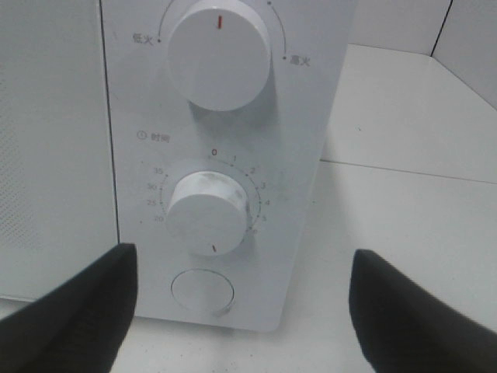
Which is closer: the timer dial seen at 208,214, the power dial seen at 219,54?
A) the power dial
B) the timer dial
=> A
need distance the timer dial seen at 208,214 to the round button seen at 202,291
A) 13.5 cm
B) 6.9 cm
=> B
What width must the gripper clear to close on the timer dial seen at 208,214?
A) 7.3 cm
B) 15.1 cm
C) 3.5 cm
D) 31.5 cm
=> C
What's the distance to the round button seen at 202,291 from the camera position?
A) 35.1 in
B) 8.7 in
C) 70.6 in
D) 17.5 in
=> B
